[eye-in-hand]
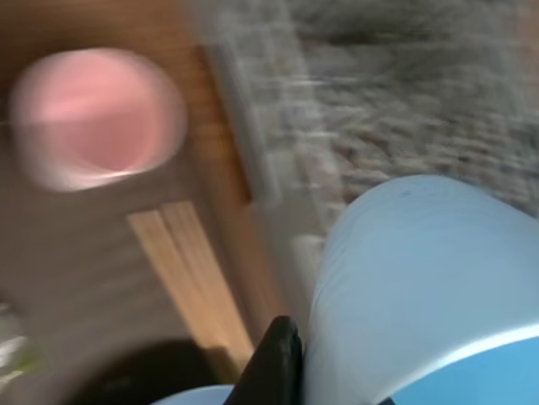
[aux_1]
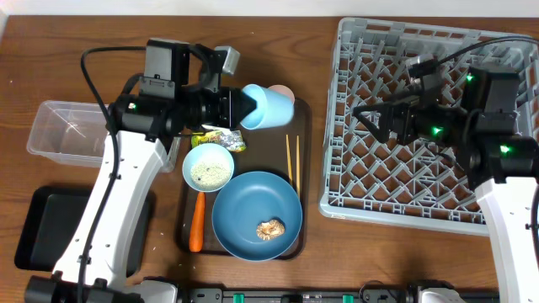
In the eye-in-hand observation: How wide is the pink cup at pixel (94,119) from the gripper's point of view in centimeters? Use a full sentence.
To fit around the pink cup at pixel (94,119), the fingers should spread 7.8 centimetres.

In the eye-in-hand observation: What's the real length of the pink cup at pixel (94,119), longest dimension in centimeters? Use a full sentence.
Measured end to end, the pink cup at pixel (94,119) is approximately 12.8 centimetres.

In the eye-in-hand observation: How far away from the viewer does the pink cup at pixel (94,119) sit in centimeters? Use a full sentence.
The depth of the pink cup at pixel (94,119) is 26.0 centimetres.

